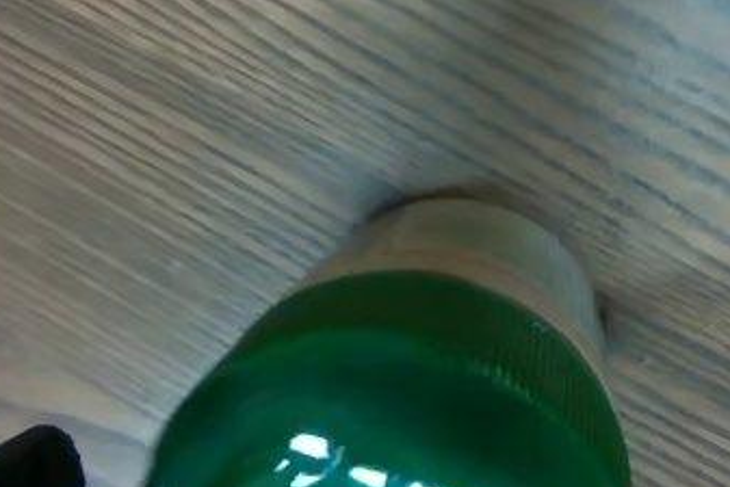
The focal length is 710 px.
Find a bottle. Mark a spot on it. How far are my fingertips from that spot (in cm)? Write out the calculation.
Where the fingertips would meet: at (414, 466), depth ≈ 9.5 cm
Bottle: at (390, 459), depth ≈ 8.0 cm
Ahead = object depth − fingertip depth = 8.0 − 9.5 = -1.5 cm
Right of the fingertips ≈ -0.3 cm
Down from the fingertips ≈ -0.6 cm
Straight-line distance = √(ahead² + right² + down²) = √((-1.5)² + (-0.3)² + (-0.6)²) = 1.6 cm
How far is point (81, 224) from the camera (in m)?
0.182
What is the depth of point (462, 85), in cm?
15.8
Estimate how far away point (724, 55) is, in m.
0.147
